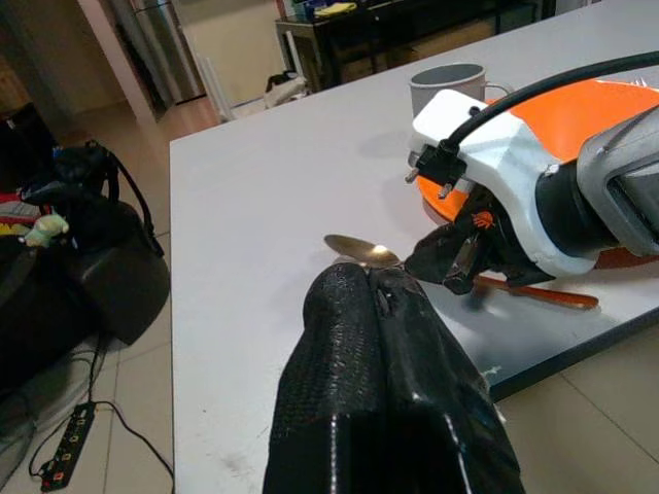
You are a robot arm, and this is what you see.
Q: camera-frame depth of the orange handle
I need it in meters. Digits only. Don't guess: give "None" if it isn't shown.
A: 0.272
